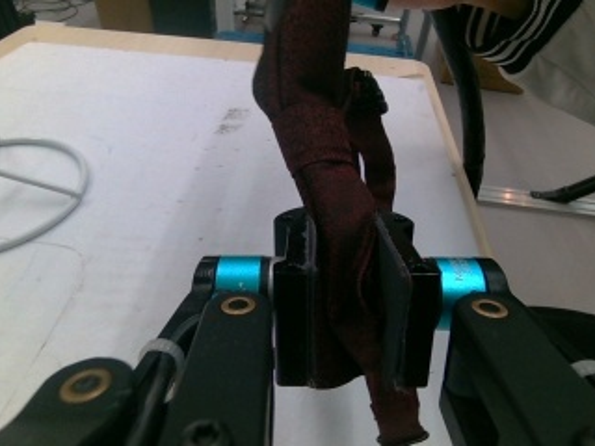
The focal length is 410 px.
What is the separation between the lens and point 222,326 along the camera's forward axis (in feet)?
0.214

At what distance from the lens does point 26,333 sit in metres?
0.226

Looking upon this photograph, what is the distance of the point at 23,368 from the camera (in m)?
0.212

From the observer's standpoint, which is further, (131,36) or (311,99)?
(131,36)

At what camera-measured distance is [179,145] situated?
363 millimetres

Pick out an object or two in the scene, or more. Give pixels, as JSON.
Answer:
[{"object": "band", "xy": [326, 175]}]

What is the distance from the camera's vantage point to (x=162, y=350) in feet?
0.219

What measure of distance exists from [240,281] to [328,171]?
0.097 ft

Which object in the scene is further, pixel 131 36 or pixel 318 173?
pixel 131 36

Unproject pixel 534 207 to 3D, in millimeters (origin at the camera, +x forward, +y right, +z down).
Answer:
(1321, 785, -52)

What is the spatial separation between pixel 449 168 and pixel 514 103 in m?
1.814

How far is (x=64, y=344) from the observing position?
0.223 m

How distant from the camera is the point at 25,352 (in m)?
0.218

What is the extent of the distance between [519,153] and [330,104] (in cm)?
171.6

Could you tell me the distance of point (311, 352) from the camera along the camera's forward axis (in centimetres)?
8.4

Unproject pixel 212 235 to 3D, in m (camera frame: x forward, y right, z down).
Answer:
(0.288, -0.060, 0.009)

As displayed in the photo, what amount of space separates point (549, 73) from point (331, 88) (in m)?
0.258

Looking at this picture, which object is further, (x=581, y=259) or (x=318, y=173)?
(x=581, y=259)
